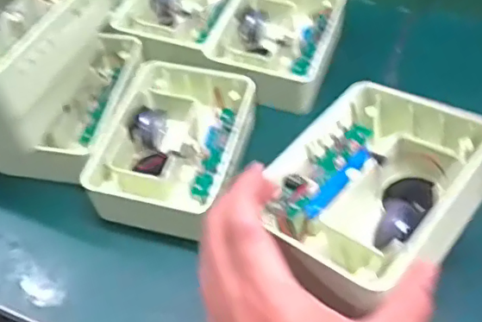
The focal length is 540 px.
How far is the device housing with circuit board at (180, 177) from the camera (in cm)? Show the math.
Edges: (215, 70), (128, 225)
Physical size ≈ 15.3 cm
Size in the image = √((215 − 128)² + (225 − 70)²) = 178 px
Distance = focal length × physical size / size in the image = 540 × 15.3 / 178 = 46.4 cm
